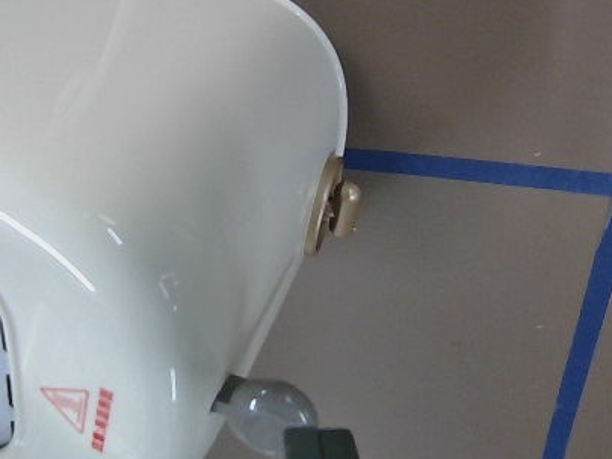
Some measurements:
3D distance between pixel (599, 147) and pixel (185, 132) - 6.6 in
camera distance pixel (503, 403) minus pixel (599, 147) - 3.1 in
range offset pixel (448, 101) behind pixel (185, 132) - 3.7 in
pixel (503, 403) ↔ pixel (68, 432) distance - 9.2 in
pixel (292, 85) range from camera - 8.8 in
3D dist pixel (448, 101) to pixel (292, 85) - 3.1 in
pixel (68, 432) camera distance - 6.9 in
